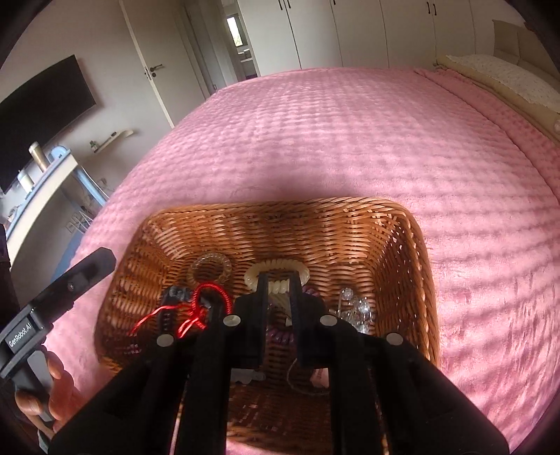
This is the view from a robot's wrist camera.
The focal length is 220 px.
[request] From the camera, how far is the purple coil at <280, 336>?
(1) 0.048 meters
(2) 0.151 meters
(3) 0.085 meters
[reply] 2
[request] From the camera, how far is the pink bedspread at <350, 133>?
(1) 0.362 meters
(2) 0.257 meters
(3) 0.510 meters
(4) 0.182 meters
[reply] 1
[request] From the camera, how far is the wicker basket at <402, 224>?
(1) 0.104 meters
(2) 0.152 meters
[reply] 2
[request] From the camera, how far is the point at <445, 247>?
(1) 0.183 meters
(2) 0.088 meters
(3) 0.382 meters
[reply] 1
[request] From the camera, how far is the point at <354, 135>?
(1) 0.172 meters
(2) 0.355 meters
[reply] 2
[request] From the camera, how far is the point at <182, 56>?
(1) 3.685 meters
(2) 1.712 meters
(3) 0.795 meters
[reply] 2
